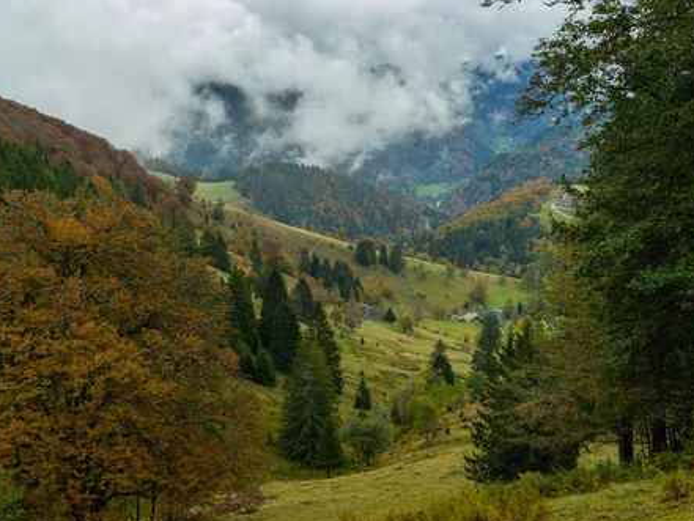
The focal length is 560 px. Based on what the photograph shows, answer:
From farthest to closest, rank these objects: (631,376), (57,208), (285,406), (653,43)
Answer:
1. (285,406)
2. (57,208)
3. (631,376)
4. (653,43)

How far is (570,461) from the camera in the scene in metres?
37.3

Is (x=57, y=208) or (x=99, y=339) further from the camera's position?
(x=57, y=208)

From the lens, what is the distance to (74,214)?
25218 mm

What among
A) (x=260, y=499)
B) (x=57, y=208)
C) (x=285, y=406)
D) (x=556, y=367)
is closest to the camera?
(x=57, y=208)

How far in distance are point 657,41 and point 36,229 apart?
912 inches

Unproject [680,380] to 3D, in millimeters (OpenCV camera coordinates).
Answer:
(10683, 3825, 19070)

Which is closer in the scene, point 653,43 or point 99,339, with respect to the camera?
point 653,43

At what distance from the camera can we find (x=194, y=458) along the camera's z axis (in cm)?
2277

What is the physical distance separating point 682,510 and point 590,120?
1164 centimetres

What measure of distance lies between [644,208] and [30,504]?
22230 mm

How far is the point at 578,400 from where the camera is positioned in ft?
85.2

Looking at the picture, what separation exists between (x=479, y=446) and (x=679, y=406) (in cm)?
2953

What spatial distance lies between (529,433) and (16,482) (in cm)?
2805

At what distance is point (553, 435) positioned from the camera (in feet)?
107

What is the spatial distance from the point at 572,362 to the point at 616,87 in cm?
1440

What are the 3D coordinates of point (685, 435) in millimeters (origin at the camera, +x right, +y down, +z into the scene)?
(13361, 6905, 23618)

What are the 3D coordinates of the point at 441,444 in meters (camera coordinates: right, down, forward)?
(11.88, 23.47, 73.77)

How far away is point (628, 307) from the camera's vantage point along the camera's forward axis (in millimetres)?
18125

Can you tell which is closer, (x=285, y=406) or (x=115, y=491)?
(x=115, y=491)

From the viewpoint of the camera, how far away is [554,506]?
1582 cm

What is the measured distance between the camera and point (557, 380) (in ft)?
94.6

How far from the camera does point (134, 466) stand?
2004 centimetres
